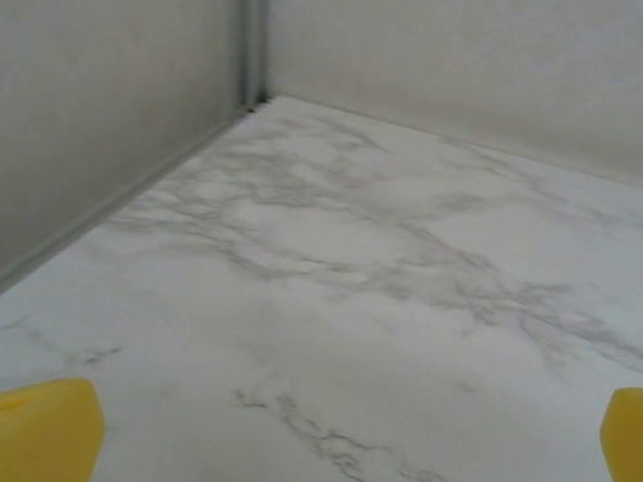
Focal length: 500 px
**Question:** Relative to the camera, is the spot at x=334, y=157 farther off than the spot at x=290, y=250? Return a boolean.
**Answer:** true

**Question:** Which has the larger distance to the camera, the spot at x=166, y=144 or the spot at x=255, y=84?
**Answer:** spot at x=255, y=84

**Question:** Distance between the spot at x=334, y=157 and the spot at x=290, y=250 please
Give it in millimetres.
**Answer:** 131

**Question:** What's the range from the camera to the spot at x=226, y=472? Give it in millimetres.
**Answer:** 200

